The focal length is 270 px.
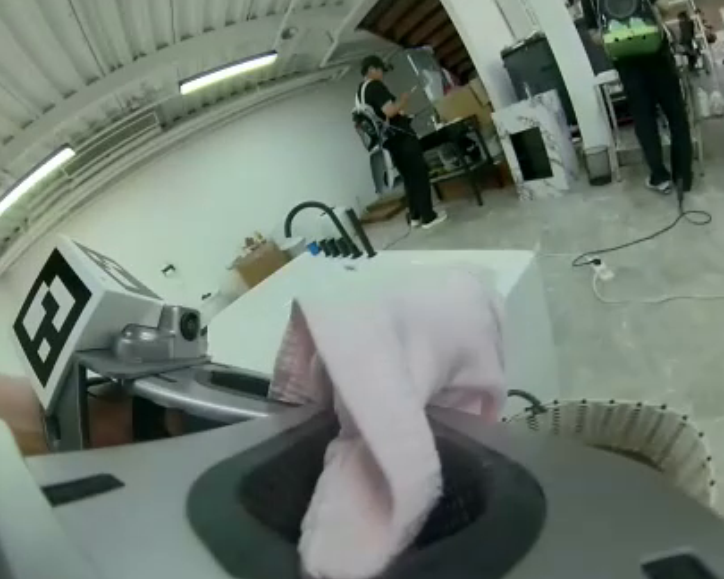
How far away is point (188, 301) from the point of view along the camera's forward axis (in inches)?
139.20

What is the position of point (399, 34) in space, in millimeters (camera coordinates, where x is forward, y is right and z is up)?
(2910, 496, 3644)

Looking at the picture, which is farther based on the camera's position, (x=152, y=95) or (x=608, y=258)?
(x=152, y=95)

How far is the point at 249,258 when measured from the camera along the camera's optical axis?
3.34m

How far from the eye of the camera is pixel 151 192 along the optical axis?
309.0 centimetres

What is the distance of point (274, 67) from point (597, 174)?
4.26m

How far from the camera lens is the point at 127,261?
308.0 cm

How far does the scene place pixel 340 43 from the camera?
9.650 ft

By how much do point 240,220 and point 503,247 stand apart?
3.53m

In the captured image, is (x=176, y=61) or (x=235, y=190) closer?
(x=176, y=61)

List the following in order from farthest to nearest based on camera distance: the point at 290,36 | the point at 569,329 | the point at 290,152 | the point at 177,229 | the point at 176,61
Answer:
the point at 290,152, the point at 177,229, the point at 290,36, the point at 176,61, the point at 569,329

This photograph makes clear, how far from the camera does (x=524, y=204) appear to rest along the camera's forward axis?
6.501 ft

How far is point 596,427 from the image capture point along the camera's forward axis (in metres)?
0.34

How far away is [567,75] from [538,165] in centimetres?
79.8

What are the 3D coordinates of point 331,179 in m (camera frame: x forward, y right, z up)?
(4.287, -0.524, 1.835)

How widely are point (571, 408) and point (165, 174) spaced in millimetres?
4536

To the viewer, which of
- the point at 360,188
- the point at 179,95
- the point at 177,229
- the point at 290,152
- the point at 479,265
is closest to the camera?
the point at 479,265

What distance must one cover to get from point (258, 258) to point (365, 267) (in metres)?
2.69

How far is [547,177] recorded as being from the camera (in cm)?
177.1

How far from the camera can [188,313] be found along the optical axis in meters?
0.15

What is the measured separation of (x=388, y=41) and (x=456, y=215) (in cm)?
307.5

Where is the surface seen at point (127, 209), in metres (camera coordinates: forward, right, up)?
(2.976, -3.234, 1.035)
